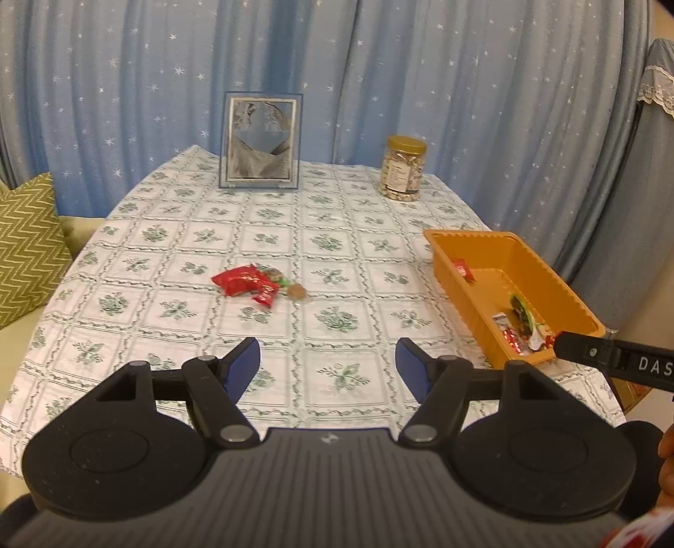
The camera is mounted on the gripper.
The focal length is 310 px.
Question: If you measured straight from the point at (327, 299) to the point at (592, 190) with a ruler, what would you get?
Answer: ~136.8 centimeters

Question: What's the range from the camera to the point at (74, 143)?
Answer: ~78.0 centimeters

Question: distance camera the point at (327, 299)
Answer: ~42.1 centimeters

